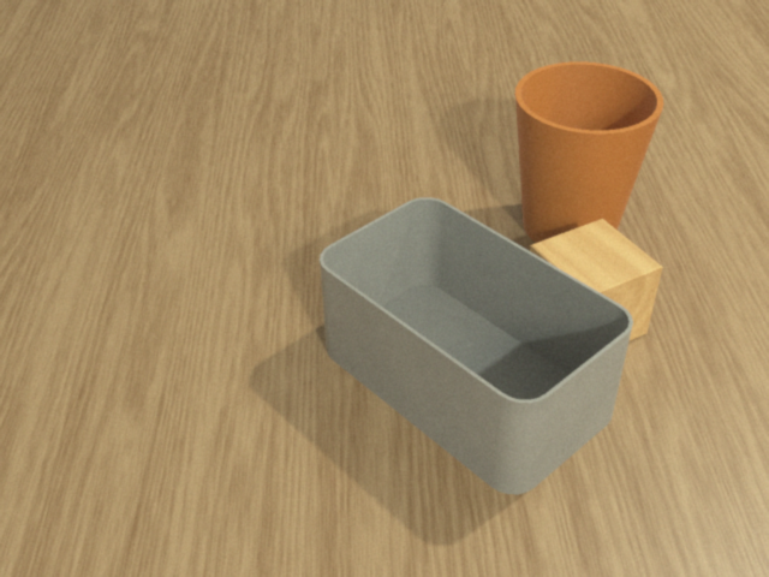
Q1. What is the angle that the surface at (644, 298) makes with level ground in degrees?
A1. Approximately 90 degrees

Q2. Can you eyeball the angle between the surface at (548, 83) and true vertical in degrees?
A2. Approximately 8 degrees

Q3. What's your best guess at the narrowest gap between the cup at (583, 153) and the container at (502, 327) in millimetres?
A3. Approximately 58 mm

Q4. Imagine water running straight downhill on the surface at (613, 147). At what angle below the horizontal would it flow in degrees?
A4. Approximately 82 degrees

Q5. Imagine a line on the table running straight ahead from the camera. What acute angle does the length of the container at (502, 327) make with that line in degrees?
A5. Approximately 42 degrees

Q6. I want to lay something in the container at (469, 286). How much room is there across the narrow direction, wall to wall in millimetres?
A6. Approximately 72 mm

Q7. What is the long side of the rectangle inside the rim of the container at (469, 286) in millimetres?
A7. Approximately 125 mm

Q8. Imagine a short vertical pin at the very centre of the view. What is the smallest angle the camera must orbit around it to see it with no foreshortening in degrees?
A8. Approximately 41 degrees

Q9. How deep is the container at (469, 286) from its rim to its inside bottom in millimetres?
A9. Approximately 54 mm

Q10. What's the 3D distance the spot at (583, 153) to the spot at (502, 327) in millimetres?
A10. Approximately 94 mm

